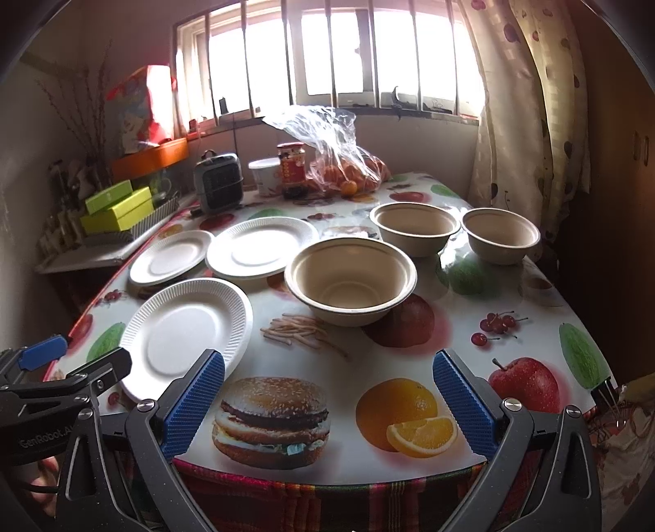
If you stretched a string from the point at x=152, y=203 straight to the point at x=442, y=409, how long would it be?

817 mm

Is it more than 1200 mm from the camera to the point at x=152, y=203? Reply YES or NO.

NO

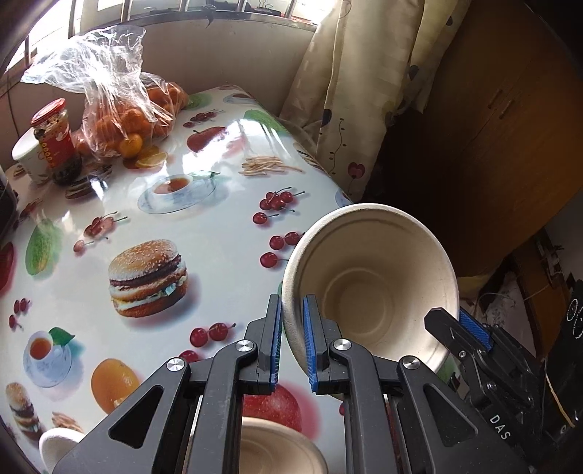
If you stretched a string from the point at x=398, y=373 straight to the point at x=101, y=280, how long would it be?

273 mm

Is it more than 50 mm from the camera to the point at x=274, y=299? Reply YES or NO.

YES

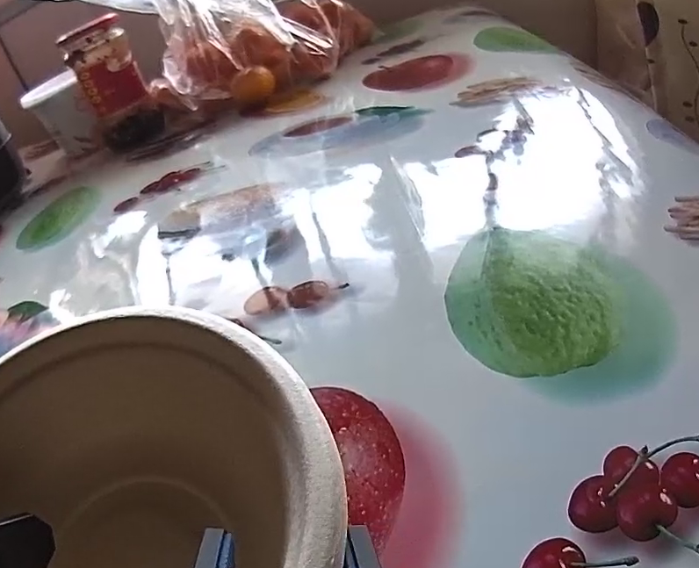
If you stretched a string from the point at x=323, y=479 straight to the point at x=576, y=552, how long would it be?

82 mm

Is it more than 200 mm from the camera to the point at x=178, y=348? Reply YES or NO.

NO

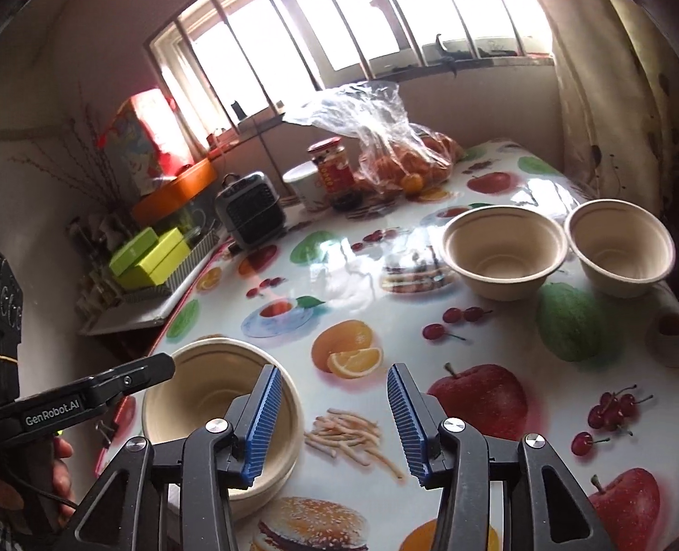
If you stretched a string from the point at x=143, y=162 straight to the point at x=253, y=300, how long would it be?

626 mm

Is it more than 500 mm from the camera to the point at x=143, y=162? Reply YES or NO.

YES

